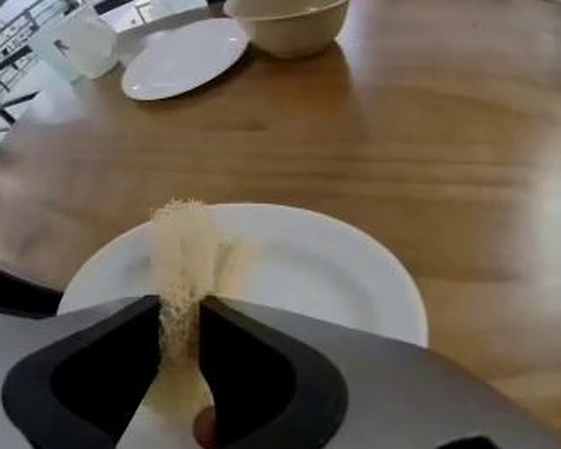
Query: At what distance from the camera does point x=272, y=339 appear (millimeters)? Reply in plain English.
Result: The camera is 81 mm from point x=272, y=339.
Query: Give me the depth of the thin tan sponge located at x=184, y=254. Answer in millimeters. Reply in plain English.
Result: That's 108 mm.
Query: Find how much deeper point x=256, y=197 is than the plate located at x=324, y=267 in this image. Answer in millimeters. Reply in plain English.
Result: 31 mm farther.
Query: Based on this photo, what's the distance between the plate located at x=324, y=267 and the thin tan sponge located at x=184, y=254 (millimeters)? Reply in plain English.
Result: Estimated: 61 mm.
